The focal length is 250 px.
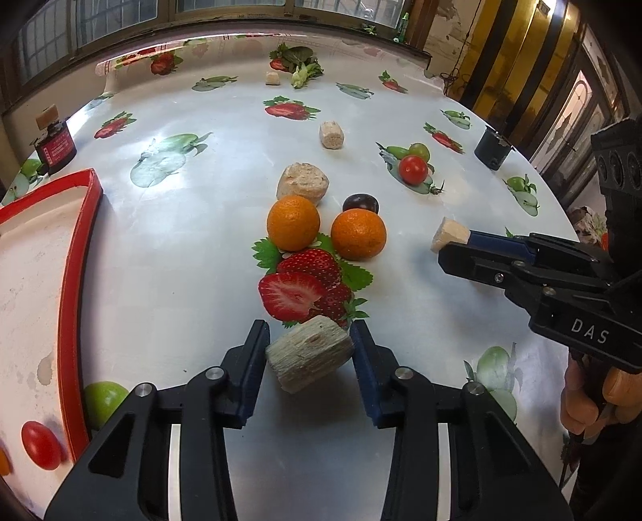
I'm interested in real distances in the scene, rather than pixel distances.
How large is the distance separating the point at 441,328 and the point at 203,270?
0.17 meters

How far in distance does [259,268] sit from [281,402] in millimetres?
82

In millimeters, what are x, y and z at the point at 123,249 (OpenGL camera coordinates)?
(-135, 10, -144)

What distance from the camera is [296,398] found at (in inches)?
4.60

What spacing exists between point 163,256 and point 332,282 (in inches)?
4.57

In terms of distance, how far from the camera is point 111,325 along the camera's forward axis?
116mm

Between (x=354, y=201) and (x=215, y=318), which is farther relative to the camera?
(x=354, y=201)

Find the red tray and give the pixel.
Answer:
(76, 255)

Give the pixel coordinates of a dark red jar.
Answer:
[55, 146]

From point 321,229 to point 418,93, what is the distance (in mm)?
584

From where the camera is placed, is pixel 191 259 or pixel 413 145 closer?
pixel 191 259

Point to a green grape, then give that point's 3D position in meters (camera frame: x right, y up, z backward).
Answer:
(418, 150), at (0.129, 0.132, -0.248)

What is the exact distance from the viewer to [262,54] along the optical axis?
1.260 feet

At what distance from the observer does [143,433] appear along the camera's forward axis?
46 millimetres

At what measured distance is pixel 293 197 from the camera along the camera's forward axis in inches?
5.88

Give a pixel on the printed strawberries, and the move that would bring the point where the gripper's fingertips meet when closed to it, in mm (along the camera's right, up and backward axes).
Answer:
(307, 285), offset (-1, 20, -24)

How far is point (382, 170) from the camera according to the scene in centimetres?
23.7

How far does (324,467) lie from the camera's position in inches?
3.83

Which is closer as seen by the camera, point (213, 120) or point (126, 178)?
point (126, 178)

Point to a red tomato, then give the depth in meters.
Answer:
[414, 170], 0.217 meters

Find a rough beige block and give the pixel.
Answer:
[309, 354]

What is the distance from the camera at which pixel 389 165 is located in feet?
0.81

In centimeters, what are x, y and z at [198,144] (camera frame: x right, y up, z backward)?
(-11.6, 12.5, -21.9)
